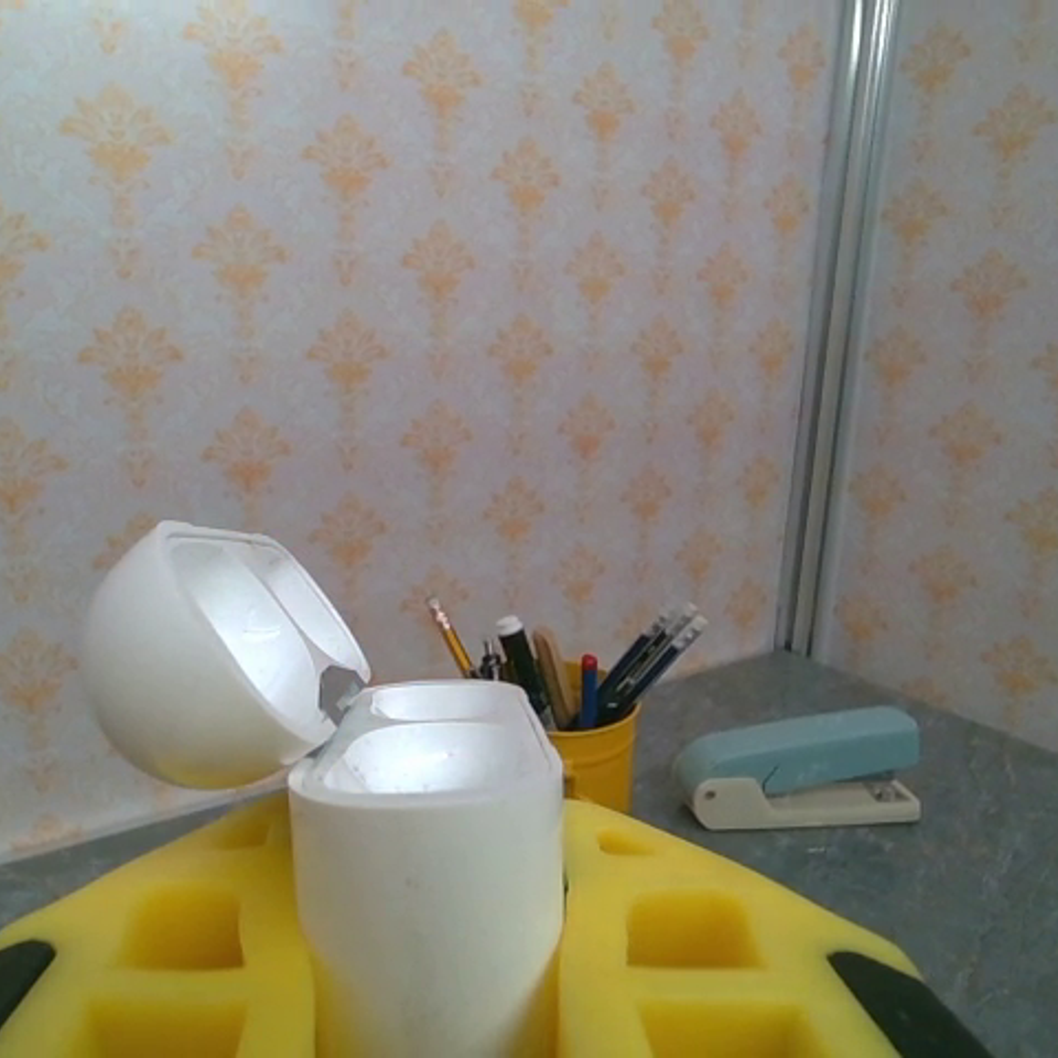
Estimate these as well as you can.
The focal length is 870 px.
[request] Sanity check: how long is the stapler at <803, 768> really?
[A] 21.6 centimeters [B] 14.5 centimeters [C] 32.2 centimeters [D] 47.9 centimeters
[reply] B
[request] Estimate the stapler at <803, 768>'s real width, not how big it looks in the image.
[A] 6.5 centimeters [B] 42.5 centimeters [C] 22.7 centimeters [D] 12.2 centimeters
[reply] A
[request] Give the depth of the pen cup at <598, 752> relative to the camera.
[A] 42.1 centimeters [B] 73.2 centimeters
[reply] A
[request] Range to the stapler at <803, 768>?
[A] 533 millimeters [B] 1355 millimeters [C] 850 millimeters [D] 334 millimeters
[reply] A
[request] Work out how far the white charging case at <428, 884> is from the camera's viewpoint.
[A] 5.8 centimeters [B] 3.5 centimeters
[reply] A
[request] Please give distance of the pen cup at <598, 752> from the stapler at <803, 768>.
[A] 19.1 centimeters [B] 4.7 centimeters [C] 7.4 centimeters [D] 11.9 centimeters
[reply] A
